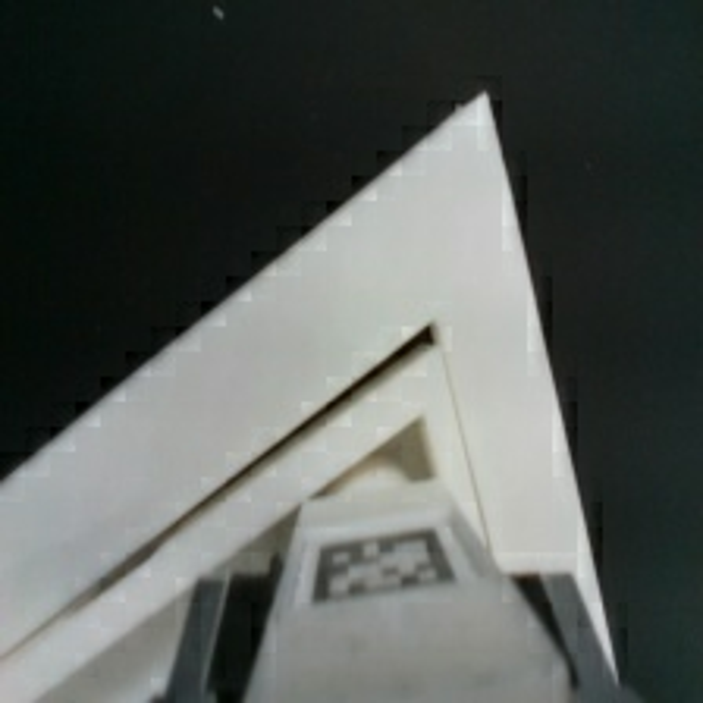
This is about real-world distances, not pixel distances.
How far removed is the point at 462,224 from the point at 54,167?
0.106 metres

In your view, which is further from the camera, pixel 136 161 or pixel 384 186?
pixel 136 161

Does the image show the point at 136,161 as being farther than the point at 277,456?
Yes

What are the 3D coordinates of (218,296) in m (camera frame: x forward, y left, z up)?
(0.134, 0.038, 0.008)

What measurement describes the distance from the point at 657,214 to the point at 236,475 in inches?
4.47

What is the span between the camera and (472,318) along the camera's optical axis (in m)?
0.106

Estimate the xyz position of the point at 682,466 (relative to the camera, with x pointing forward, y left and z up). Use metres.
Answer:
(0.138, -0.090, -0.019)

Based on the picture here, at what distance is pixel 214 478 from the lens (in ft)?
0.363

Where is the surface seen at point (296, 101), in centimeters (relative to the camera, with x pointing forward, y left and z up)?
(12.9, 1.6, 3.6)

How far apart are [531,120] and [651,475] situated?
0.214ft

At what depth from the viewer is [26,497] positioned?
11.3 centimetres

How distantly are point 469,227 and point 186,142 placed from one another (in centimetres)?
7.5

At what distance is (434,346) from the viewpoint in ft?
0.352

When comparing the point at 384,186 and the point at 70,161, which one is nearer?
the point at 384,186

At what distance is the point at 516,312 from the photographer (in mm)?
106

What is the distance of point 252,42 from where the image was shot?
5.01 inches

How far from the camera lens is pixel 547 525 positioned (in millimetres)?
111

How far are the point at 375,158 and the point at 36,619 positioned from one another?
0.337 feet

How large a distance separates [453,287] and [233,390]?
0.162ft

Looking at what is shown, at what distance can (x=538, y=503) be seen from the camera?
0.362 feet

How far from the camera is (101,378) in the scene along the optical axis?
137 mm
